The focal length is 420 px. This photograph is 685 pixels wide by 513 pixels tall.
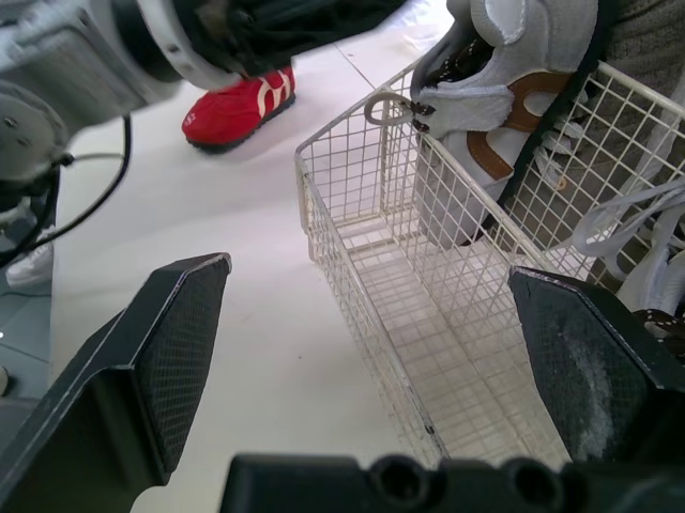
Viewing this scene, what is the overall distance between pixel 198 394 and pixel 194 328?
0.48 inches

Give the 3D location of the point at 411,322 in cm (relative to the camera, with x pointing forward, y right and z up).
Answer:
(29.6, 5.0, -4.4)

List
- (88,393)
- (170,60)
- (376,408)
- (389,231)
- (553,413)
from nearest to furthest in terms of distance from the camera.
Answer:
(88,393) → (553,413) → (170,60) → (376,408) → (389,231)

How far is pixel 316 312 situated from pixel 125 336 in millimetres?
241

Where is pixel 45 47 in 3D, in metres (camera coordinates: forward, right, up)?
(0.168, -0.119, 0.086)

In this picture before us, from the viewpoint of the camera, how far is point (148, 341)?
63mm

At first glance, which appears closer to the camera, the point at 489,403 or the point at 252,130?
the point at 489,403

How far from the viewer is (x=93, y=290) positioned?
12.88 inches

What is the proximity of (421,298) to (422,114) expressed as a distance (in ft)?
0.455

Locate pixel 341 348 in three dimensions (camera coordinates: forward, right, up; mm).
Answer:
(281, 1, -60)

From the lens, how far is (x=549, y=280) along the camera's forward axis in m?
0.086

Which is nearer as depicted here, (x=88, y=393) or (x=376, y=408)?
(x=88, y=393)

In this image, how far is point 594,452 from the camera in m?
0.068

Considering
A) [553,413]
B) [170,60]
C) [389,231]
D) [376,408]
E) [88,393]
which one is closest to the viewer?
[88,393]

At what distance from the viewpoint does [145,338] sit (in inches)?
2.49

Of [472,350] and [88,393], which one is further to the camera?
[472,350]

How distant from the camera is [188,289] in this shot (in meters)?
0.077

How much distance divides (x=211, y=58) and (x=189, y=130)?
0.954ft

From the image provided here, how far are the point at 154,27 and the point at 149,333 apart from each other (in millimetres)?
145

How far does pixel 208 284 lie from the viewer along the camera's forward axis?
8.7cm

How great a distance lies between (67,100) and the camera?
18.7cm

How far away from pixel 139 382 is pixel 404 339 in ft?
0.792

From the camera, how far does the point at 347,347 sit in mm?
281
